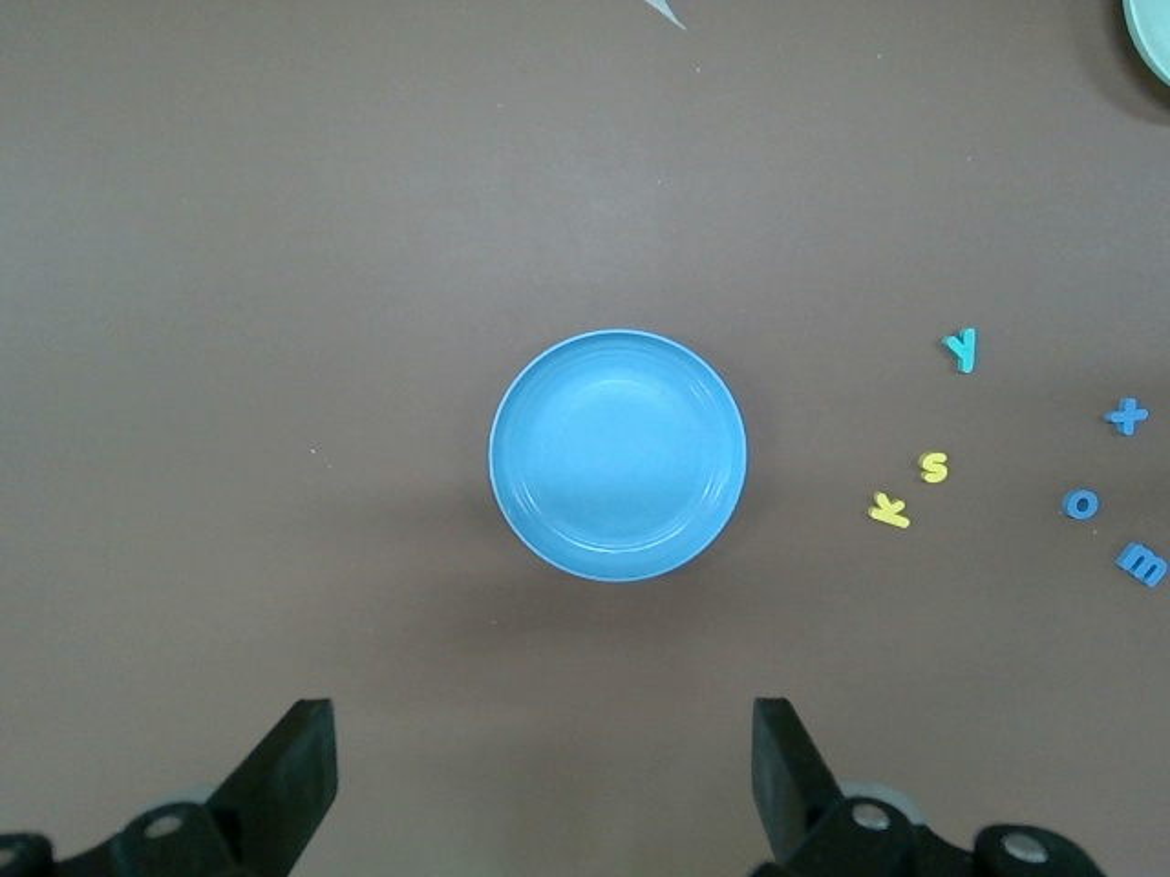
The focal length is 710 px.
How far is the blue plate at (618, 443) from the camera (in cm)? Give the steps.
Actual span: about 19.6 cm
Edges: (489, 454), (744, 454)
Apparent span = 744 - 489 = 255 px
Depth = focal length * actual span / apparent span = 710 * 19.6 / 255 = 54.6 cm
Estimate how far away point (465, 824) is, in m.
0.621
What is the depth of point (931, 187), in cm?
53.7
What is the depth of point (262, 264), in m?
0.540
